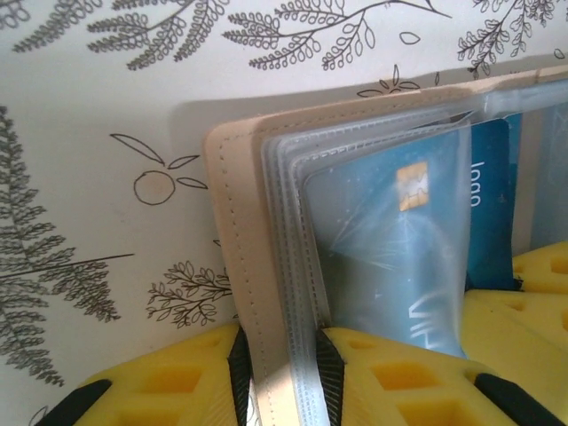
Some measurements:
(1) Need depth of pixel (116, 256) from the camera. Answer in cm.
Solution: 7.8 centimetres
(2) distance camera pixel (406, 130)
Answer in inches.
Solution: 3.3 inches
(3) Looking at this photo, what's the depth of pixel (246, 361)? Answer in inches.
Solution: 3.4 inches
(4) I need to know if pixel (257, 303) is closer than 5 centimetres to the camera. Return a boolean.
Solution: False
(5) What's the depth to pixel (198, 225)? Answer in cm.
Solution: 8.3 centimetres
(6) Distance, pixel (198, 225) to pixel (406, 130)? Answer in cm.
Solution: 5.6 centimetres
